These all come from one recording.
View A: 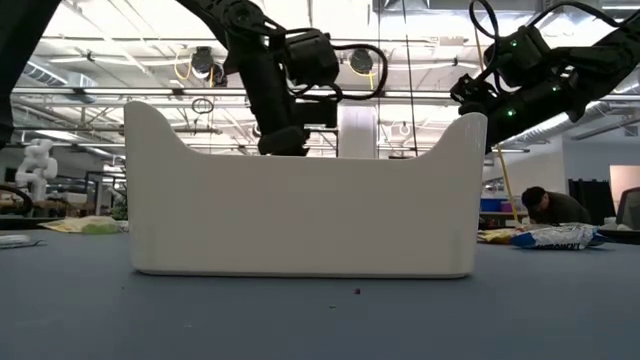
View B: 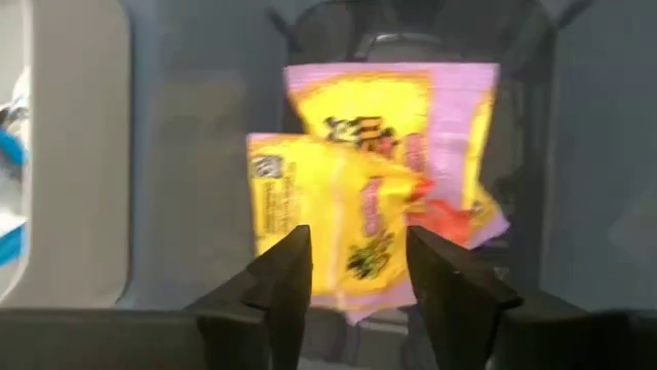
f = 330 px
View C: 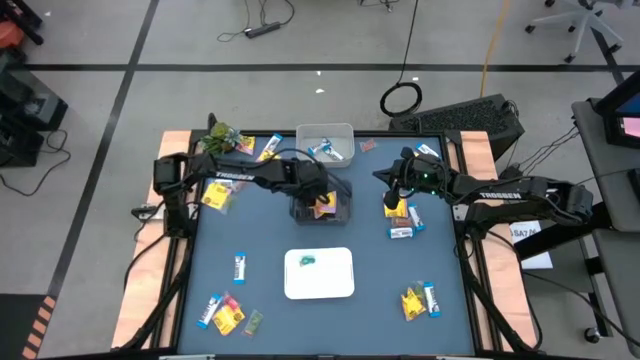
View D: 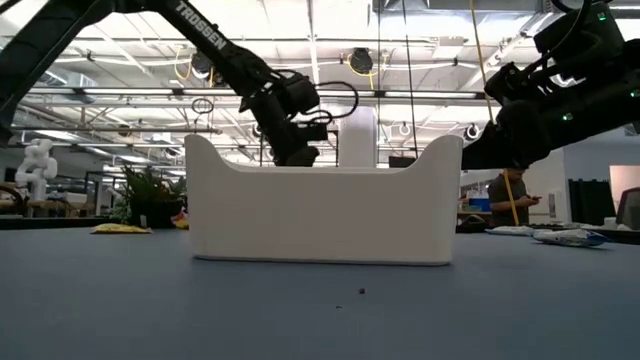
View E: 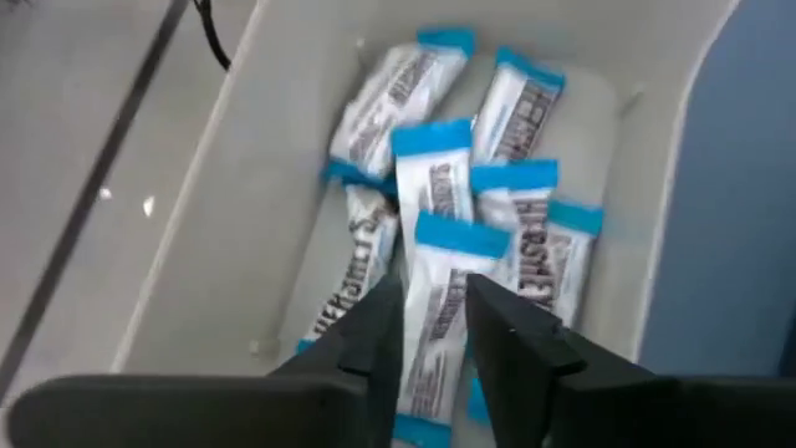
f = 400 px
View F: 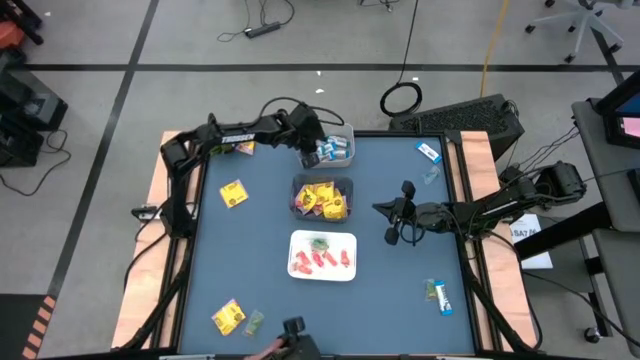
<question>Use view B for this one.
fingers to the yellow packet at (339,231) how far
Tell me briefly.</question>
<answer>I'd put it at 0.9 in.</answer>
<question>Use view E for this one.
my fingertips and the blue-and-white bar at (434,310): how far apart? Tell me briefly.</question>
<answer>1.0 in from the fingertips.</answer>
